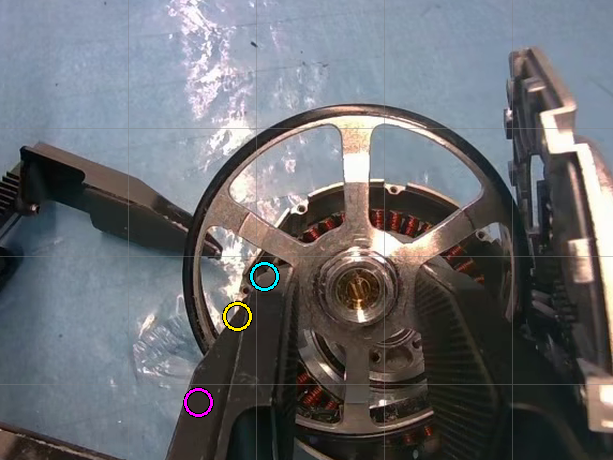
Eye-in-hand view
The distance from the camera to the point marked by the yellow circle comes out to 3.0 inches.
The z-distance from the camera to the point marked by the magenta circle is 2.4 inches.
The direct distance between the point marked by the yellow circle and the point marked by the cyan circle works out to 0.5 inches.
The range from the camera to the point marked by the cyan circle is 3.4 inches.
